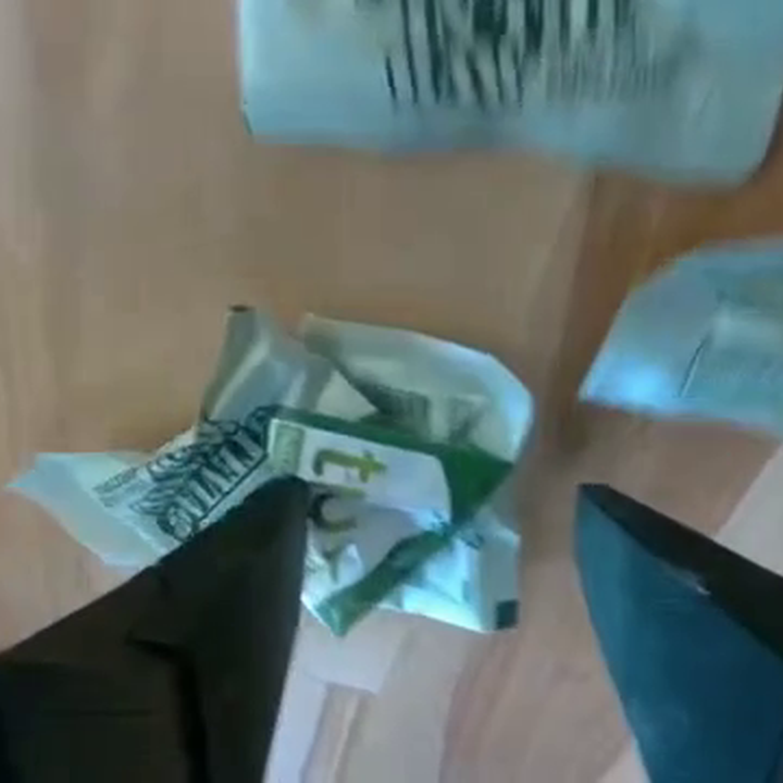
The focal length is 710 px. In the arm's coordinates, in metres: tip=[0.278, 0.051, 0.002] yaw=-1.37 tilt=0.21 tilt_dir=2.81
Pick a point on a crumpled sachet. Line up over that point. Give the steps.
Crumpled sachet: at (340, 490)
Spot straight below the gripper: (453, 520)
Gap right in the image ≈ -0.017 m
Gap up in the image ≈ 0.006 m
Image right, in the arm's axes = (cos(yaw), sin(yaw)) = (cos(-1.37), sin(-1.37)) = (0.199, -0.980)
Image up, in the arm's axes = (-sin(yaw), cos(yaw)) = (0.980, 0.199)
Move = gap right × image right + gap up × image up = -0.017 × (0.199, -0.980) + 0.006 × (0.980, 0.199) = (0.002, 0.018) m
Target = tip + move = (0.278, 0.051) + (0.002, 0.018) = (0.280, 0.069) m
Length of the move = √(0.002² + 0.018²) = 0.018 m
Lined up already (within 0.02 m)? 0.018 < 0.02, so yes
